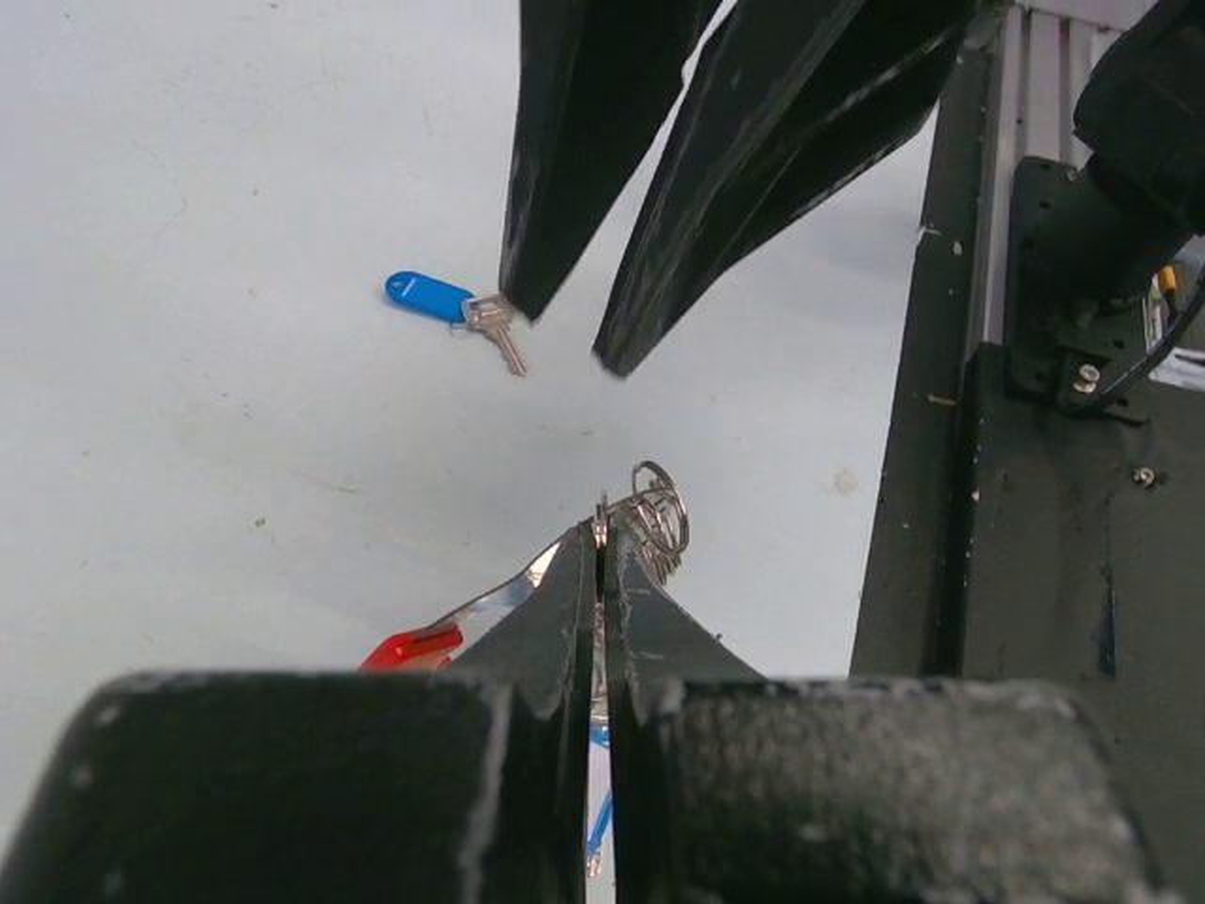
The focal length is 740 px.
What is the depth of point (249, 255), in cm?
38.2
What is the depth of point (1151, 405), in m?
0.367
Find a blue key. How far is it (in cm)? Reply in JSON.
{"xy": [411, 290], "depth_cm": 37.0}
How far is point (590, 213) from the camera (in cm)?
14.3
